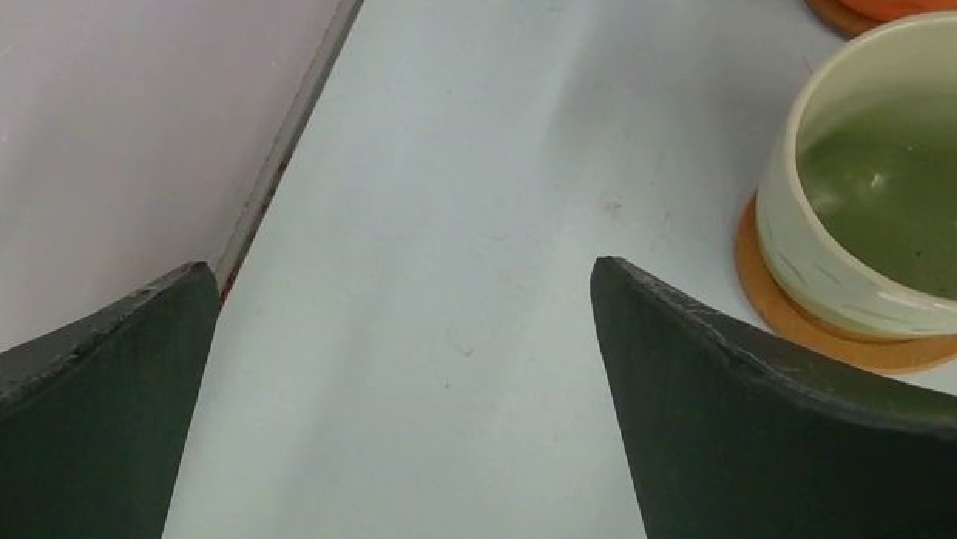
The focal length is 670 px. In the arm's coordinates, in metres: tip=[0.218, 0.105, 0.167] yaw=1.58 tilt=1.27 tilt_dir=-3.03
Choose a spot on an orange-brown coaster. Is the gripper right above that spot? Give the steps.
Orange-brown coaster: pixel (891, 357)
Going straight down, the gripper lands at: (527, 364)
Error right in the image ~ 0.135 m
Error up in the image ~ -0.006 m
Image right, in the arm's axes = (cos(yaw), sin(yaw)) = (cos(1.58), sin(1.58)) = (-0.009, 1.000)
Image up, in the arm's axes = (-sin(yaw), cos(yaw)) = (-1.000, -0.009)
Move = error right * image right + error up * image up = 0.135 * (-0.009, 1.000) + (-0.006) * (-1.000, -0.009) = (0.005, 0.135) m
New position = tip + move = (0.218, 0.105) + (0.005, 0.135) = (0.223, 0.240) m
Length of the move = sqrt(0.005**2 + 0.135**2) = 0.135 m
Lined up (within 0.02 m)? 0.135 >= 0.02, so no
